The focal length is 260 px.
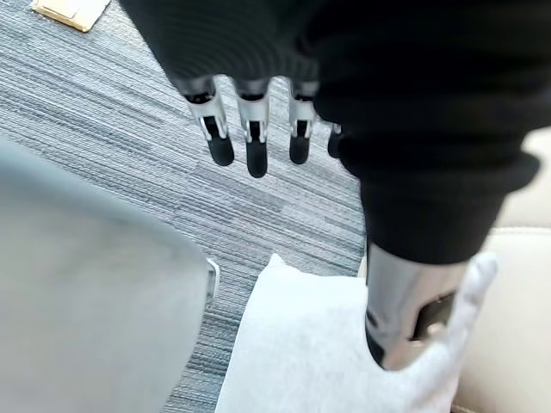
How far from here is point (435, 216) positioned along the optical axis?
0.198 feet

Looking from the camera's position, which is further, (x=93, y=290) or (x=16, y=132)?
(x=16, y=132)

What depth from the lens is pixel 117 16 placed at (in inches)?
22.05

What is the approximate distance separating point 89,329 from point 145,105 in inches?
19.43

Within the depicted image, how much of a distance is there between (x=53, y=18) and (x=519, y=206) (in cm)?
84.1

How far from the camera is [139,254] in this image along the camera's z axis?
7.52 inches

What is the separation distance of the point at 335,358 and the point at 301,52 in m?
0.263

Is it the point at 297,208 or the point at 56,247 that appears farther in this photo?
the point at 297,208

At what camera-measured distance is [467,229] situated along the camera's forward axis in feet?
0.201

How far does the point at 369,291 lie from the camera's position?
0.087 metres

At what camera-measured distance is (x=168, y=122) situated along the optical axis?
54.2 centimetres

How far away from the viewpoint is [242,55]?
0.070 meters

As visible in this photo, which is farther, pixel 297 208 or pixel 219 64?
pixel 297 208

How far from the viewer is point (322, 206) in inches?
24.46

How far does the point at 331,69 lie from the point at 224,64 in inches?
1.29

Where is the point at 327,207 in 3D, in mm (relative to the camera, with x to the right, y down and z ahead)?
(108, -14, 626)

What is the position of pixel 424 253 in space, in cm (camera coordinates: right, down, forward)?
(3.6, 1.0, 6.7)

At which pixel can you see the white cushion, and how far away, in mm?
(318, 352), 269 mm
